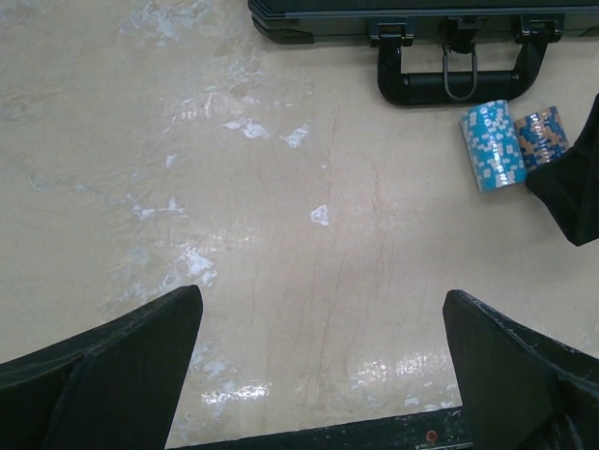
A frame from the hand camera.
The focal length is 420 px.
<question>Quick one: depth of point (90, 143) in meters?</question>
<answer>0.364</answer>
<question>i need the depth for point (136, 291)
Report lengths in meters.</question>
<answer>0.360</answer>
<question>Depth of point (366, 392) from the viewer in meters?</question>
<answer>0.354</answer>
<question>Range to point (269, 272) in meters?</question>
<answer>0.358</answer>
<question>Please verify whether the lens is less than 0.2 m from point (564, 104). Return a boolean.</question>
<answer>False</answer>
